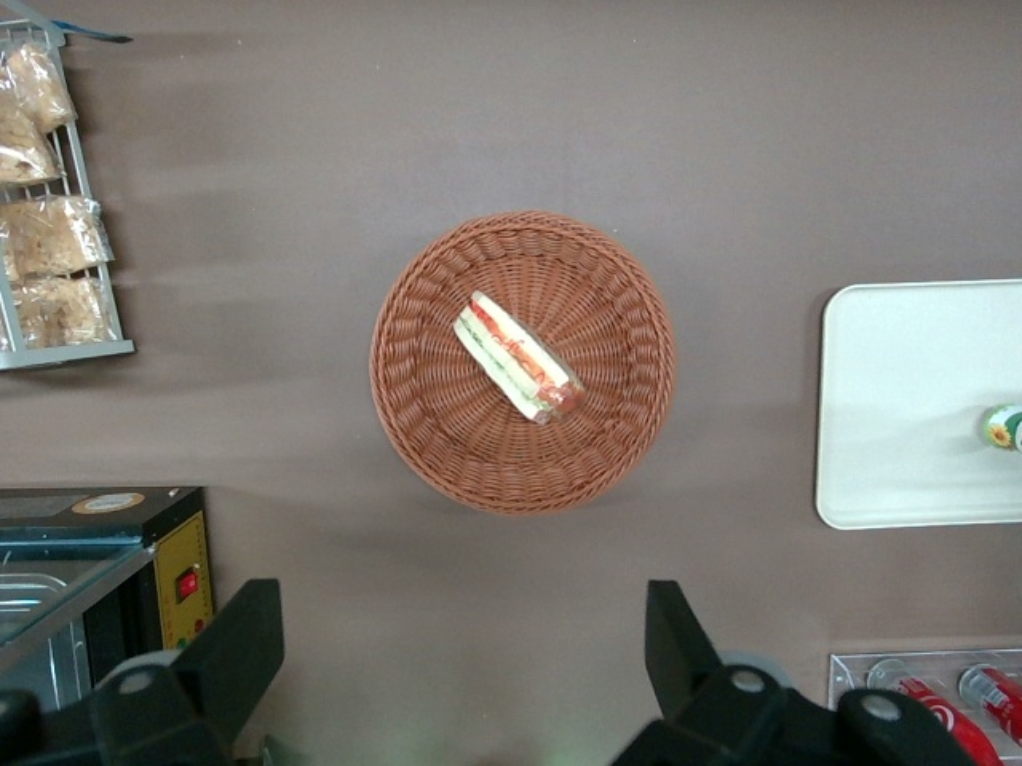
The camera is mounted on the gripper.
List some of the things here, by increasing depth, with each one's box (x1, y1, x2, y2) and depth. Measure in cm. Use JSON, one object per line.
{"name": "gray wire rack", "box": [0, 0, 134, 370], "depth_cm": 46.0}
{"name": "black yellow toaster oven", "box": [0, 487, 214, 710], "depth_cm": 48.6}
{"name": "packaged bread", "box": [0, 40, 77, 136], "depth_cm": 52.1}
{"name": "wrapped sandwich", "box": [454, 290, 584, 424], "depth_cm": 53.7}
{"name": "packaged bread", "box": [0, 195, 110, 276], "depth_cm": 54.2}
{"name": "packaged bread", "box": [22, 278, 117, 345], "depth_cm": 56.1}
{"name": "brown wicker basket", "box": [370, 211, 674, 514], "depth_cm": 59.5}
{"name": "white tray", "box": [816, 279, 1022, 530], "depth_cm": 63.0}
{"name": "white tray", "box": [829, 648, 1022, 764], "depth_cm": 67.8}

